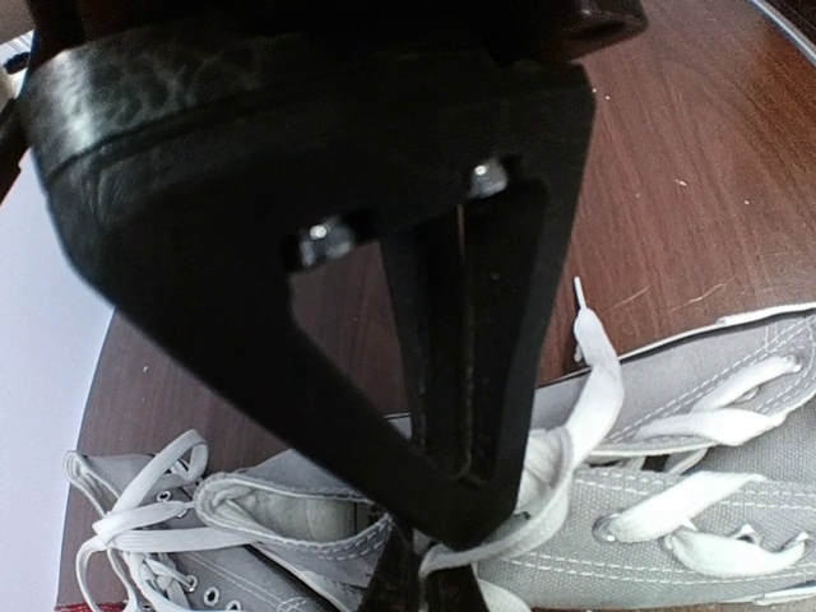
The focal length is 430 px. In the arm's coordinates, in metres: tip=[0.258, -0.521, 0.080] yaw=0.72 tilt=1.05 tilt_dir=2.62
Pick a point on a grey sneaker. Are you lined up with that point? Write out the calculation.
Grey sneaker: at (678, 504)
Going straight down, the gripper lands at: (508, 542)
Error right in the image ≈ 0.059 m
Error up in the image ≈ 0.002 m
Image right, in the arm's axes = (cos(yaw), sin(yaw)) = (cos(0.72), sin(0.72)) = (0.752, 0.659)
Image up, in the arm's axes = (-sin(yaw), cos(yaw)) = (-0.659, 0.752)
Move = error right * image right + error up * image up = 0.059 * (0.752, 0.659) + 0.002 * (-0.659, 0.752) = (0.043, 0.040) m
Target = tip + move = (0.258, -0.521) + (0.043, 0.040) = (0.301, -0.481) m
Distance to move = sqrt(0.043^2 + 0.040^2) = 0.059 m
Lined up (within 0.02 m)? 0.059 >= 0.02, so no
